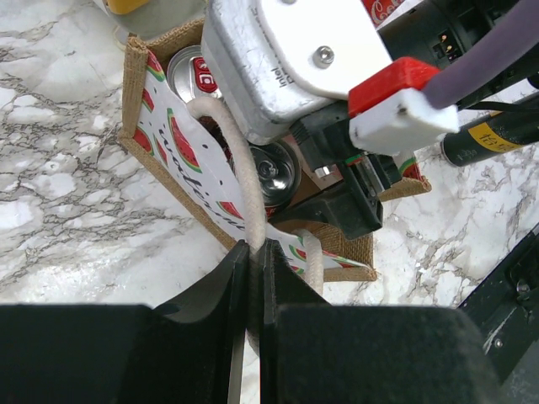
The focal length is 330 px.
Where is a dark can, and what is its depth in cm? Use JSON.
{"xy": [502, 132], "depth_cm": 40.5}
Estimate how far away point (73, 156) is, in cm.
30.0
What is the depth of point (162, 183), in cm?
32.0
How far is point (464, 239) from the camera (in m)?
0.477
